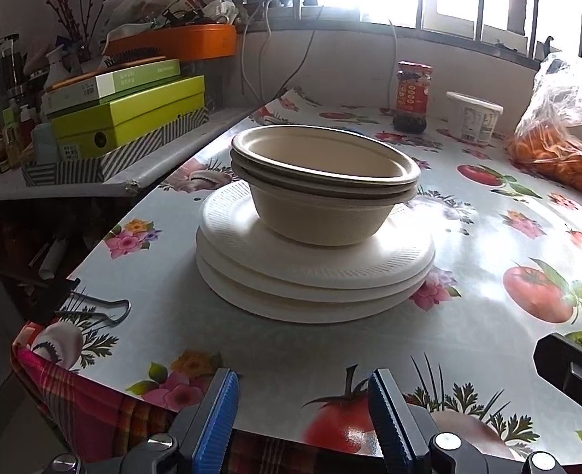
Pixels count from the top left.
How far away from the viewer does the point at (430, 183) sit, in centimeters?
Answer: approx. 37.6cm
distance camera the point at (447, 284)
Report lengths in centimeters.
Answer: approx. 22.1cm
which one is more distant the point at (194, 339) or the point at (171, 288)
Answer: the point at (171, 288)
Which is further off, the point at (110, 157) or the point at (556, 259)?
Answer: the point at (110, 157)
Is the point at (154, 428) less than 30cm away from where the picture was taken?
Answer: yes
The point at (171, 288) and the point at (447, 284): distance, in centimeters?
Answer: approx. 19.7cm
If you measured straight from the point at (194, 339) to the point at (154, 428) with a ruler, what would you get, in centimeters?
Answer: approx. 5.8cm
